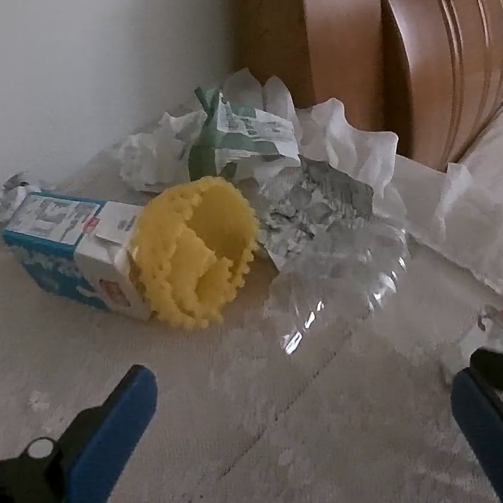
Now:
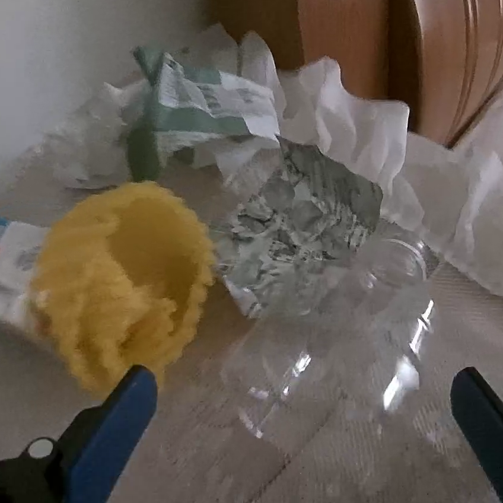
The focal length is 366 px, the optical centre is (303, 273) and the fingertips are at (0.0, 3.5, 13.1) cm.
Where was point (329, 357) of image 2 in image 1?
[338, 308]
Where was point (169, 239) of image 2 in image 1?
[231, 216]
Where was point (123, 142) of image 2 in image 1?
[184, 156]
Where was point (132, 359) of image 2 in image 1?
[201, 297]
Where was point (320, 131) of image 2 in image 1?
[329, 153]
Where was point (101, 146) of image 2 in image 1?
[166, 158]
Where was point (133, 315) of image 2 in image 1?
[205, 266]
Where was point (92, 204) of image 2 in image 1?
[181, 189]
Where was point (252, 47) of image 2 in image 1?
[275, 89]
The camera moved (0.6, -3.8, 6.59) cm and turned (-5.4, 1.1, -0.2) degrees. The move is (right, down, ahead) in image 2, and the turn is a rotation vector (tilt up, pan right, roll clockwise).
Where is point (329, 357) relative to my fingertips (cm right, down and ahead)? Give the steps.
In image 1: (338, 308)
Lens distortion: small
With the camera's turn undone = (338, 308) rotated by (5.4, -1.1, 0.2) degrees = (331, 273)
Disparity in y = 273 - 357 = -84 px
Pixels from centre = 273 - 273 = 0 px
Depth = (focal length * move down - pixels from centre * move ahead) / disparity = (366 * (-3.8) - 0 * 6.59) / (-84) = (-1390.8 - 0) / (-84) = -1390.8 / (-84) = 16.6 cm
Right of the camera = (x - centre x) * depth / focal length = (329 - 303) * 16.6 / 366 = 1.2 cm
Down from the camera = (y - centre y) * depth / focal length = (357 - 273) * 16.6 / 366 = 3.8 cm
Offset = (right, down, depth) - fingertips = (1.2, 3.8, 16.6) - (0.0, 3.5, 13.1) = (1.2, 0.3, 3.5) cm
Between the fingers? no
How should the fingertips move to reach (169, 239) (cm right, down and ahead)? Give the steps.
In image 1: (231, 216)
Lens distortion: small
With the camera's turn undone = (231, 216) rotated by (5.4, -1.1, 0.2) degrees = (222, 179)
Disparity in y = 179 - 239 = -60 px
Pixels from centre = 179 - 273 = -94 px
Depth = (focal length * move down - pixels from centre * move ahead) / disparity = (366 * (-3.8) - (-94) * 6.59) / (-60) = (-1390.8 - (-619.46)) / (-60) = -771.34 / (-60) = 12.9 cm
Right of the camera: about -4.9 cm
Down from the camera: about -1.2 cm
Offset = (right, down, depth) - fingertips = (-4.9, -1.2, 12.9) - (0.0, 3.5, 13.1) = (-4.9, -4.7, -0.2) cm
Between the fingers? no
